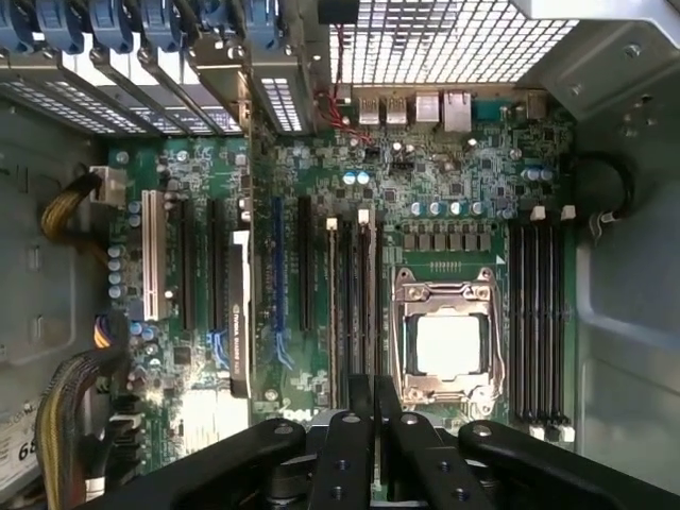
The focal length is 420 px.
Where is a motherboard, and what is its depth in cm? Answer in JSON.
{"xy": [282, 268], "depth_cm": 28.6}
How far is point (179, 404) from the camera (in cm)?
28.9
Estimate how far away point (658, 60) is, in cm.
16.5
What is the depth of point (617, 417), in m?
0.247
